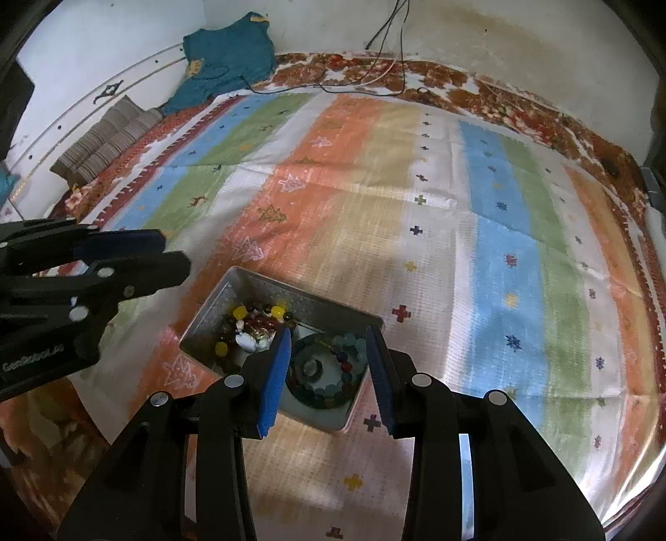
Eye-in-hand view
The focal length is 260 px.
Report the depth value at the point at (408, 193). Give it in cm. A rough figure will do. 35
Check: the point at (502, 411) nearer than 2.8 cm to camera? Nope.
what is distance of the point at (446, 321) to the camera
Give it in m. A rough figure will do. 0.24
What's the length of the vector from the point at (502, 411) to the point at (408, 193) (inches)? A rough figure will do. 13
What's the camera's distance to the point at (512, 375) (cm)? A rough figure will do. 20
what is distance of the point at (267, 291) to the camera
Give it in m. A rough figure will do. 0.23
